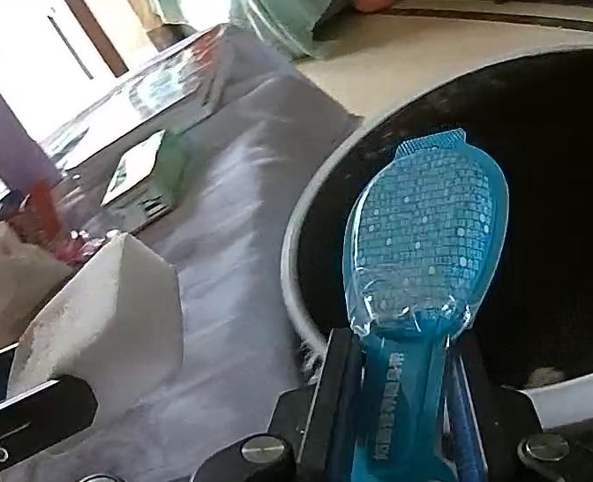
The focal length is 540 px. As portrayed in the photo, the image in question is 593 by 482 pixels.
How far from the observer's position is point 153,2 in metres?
2.235

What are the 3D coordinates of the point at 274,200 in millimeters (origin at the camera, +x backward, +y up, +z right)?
(-307, 22, -12)

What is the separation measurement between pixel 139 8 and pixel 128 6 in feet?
0.305

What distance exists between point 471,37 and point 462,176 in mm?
1430

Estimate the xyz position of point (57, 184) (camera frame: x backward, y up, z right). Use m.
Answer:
(-0.573, 0.059, -0.273)

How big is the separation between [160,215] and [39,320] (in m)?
0.182

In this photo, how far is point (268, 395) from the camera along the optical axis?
0.211 meters

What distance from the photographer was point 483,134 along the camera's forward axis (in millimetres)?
272

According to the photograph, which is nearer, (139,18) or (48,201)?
(48,201)

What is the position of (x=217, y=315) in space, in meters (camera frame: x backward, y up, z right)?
(-0.255, -0.035, -0.038)

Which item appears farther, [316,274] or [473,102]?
[473,102]

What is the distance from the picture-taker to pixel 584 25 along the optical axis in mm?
1144

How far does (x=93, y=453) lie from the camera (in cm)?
24.5

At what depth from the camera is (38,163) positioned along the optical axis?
1.819 feet

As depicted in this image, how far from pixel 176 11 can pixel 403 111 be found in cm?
222.5

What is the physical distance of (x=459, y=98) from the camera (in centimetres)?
26.8

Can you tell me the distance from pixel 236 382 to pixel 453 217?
13.7 centimetres

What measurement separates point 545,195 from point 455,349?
20.5 cm

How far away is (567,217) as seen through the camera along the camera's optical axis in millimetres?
273

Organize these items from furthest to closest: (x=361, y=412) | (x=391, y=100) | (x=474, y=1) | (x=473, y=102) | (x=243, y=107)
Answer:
(x=474, y=1), (x=391, y=100), (x=243, y=107), (x=473, y=102), (x=361, y=412)

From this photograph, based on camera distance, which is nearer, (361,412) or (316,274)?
(361,412)

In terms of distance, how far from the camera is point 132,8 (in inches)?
91.91

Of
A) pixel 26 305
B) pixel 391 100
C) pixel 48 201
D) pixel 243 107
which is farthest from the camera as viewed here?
pixel 391 100
